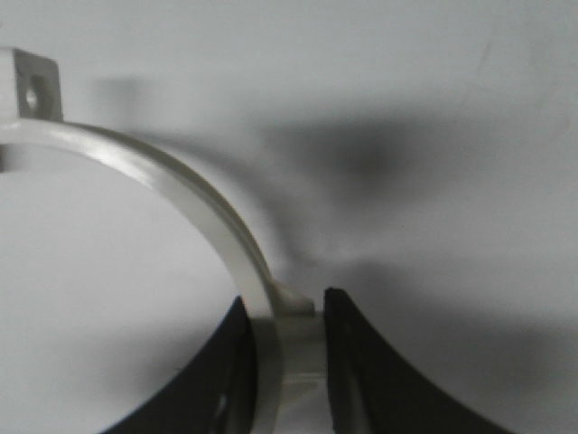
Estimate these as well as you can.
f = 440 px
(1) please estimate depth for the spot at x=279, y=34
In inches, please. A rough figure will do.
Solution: Approx. 6 in
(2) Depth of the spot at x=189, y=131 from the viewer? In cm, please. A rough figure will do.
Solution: Approx. 14 cm
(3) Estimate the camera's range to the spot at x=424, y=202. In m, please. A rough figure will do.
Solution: Approx. 0.15 m
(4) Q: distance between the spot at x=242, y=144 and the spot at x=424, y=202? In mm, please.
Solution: Approx. 63 mm
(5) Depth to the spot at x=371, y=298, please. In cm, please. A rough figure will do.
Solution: Approx. 15 cm
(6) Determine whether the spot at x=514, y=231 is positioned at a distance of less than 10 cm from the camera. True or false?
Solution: False
